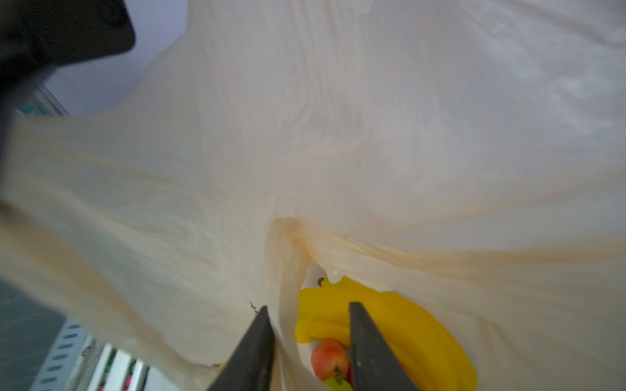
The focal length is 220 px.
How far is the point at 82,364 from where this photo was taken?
0.278 meters

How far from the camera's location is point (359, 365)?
74 mm

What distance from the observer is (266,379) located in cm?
7.5

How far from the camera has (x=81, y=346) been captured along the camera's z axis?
290 mm

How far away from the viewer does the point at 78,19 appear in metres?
0.070

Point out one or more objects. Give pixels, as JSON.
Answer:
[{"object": "red fruit", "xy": [328, 358]}]
